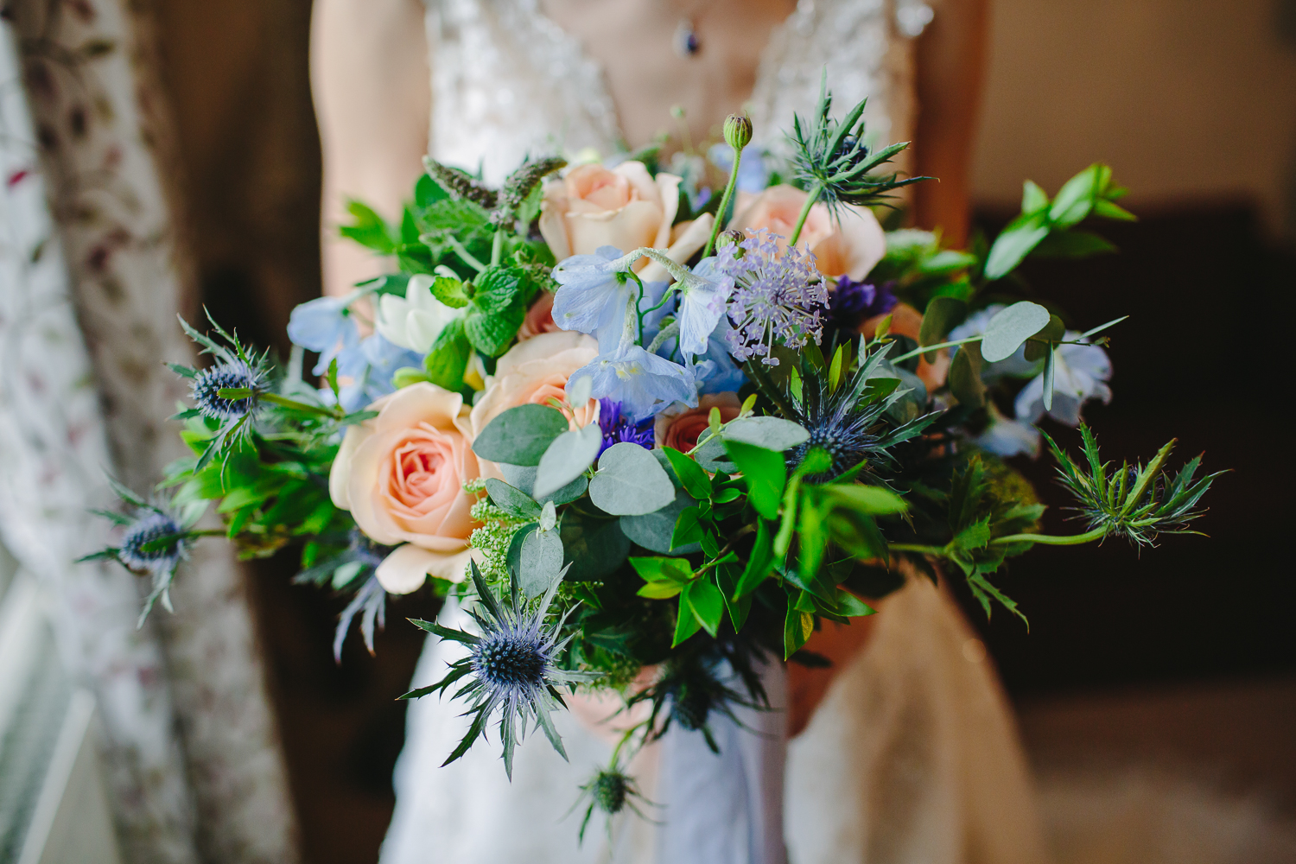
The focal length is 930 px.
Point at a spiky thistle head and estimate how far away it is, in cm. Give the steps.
Location: (507, 666)
Endpoints: (510, 778), (515, 573)
Size in the image = √((515 - 510)² + (778 - 573)²) = 205 px
True size ≈ 7.0 cm
Distance = focal length · true size / size in the image = 930 · 7.0 / 205 = 31.8 cm
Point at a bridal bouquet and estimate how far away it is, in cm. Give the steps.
Location: (660, 424)
Endpoints: (123, 493), (1103, 370)
Size in the image = √((1103 - 123)² + (493 - 370)²) = 988 px
True size ≈ 38.2 cm
Distance = focal length · true size / size in the image = 930 · 38.2 / 988 = 36.0 cm
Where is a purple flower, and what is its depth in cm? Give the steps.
Location: (772, 297)
Endpoints: (762, 228), (778, 365)
Size in the image = √((778 - 762)² + (365 - 228)²) = 138 px
True size ≈ 4.5 cm
Distance = focal length · true size / size in the image = 930 · 4.5 / 138 = 30.3 cm
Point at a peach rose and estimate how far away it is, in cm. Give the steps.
Location: (409, 483)
Endpoints: (407, 388), (415, 589)
Size in the image = √((415 - 407)² + (589 - 388)²) = 201 px
True size ≈ 7.9 cm
Distance = focal length · true size / size in the image = 930 · 7.9 / 201 = 36.6 cm
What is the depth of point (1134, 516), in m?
0.318
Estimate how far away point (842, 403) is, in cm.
31.5
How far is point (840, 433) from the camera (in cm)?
31.2
